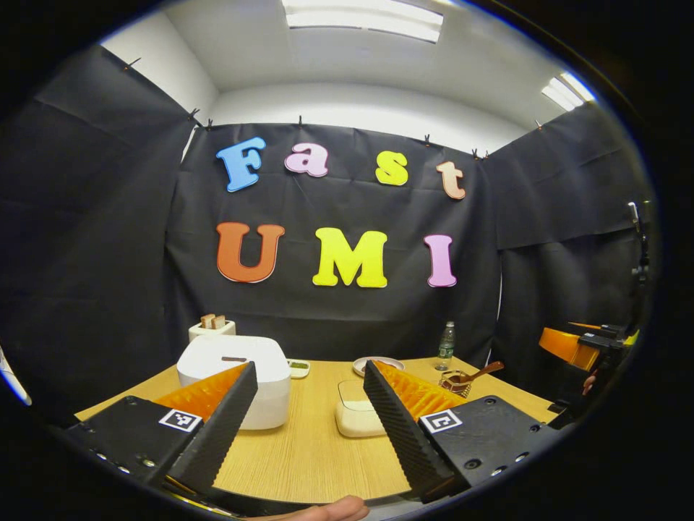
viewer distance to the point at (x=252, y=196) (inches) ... 41.5
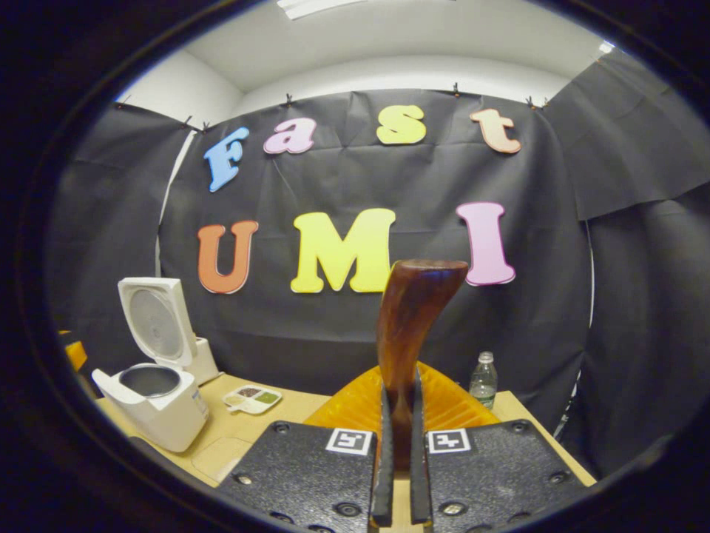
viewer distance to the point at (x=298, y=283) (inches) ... 31.6
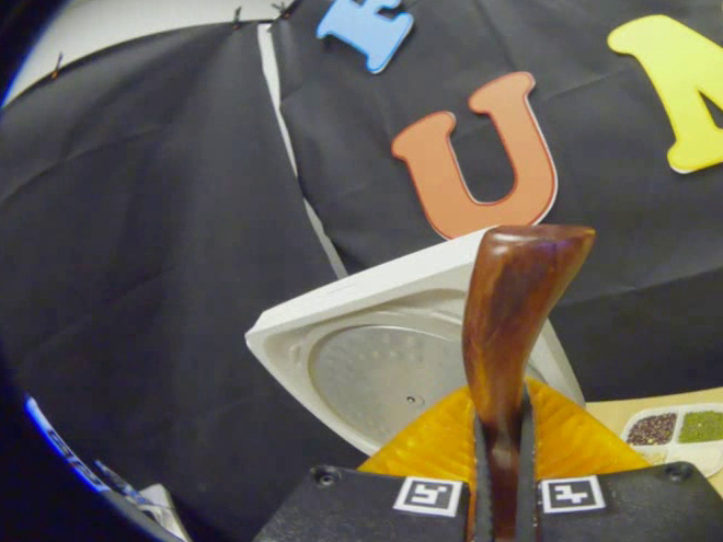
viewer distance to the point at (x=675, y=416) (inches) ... 12.0
